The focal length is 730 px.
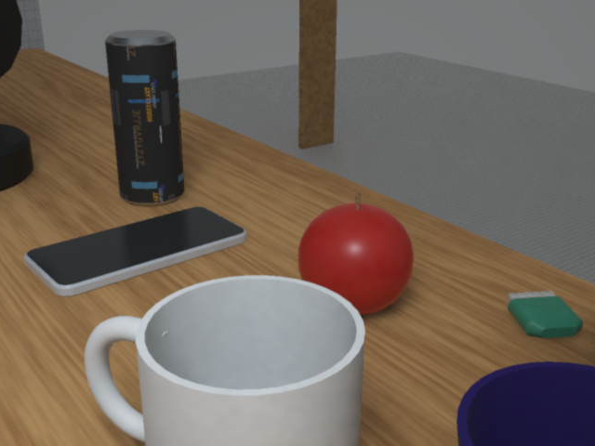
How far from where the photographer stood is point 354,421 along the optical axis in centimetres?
25.7

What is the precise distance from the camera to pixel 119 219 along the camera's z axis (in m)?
0.566

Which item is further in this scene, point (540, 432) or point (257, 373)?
point (257, 373)

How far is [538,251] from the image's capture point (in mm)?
2638

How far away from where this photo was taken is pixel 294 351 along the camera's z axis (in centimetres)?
30.7

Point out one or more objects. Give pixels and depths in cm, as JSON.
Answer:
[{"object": "can", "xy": [146, 116], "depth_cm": 55.8}, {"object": "phone", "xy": [132, 250], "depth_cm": 49.5}, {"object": "mug", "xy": [238, 354], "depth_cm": 31.0}, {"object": "plug", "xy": [543, 314], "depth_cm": 41.3}]

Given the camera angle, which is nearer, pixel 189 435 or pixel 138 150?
pixel 189 435

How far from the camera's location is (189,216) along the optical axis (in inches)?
21.74

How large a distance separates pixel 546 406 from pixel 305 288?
0.329 feet

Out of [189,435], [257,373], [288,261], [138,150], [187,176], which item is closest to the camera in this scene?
[189,435]

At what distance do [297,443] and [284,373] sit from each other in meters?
0.077

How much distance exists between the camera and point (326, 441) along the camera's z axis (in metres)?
0.244

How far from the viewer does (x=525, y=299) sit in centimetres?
42.9

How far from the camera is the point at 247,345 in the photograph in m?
0.309

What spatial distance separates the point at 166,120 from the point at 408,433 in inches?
13.01

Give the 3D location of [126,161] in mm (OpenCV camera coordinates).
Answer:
(-134, -49, 575)

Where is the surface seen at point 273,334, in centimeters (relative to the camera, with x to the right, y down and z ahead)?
(-1.0, 4.7, 30.6)

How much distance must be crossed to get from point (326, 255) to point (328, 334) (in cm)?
11.4
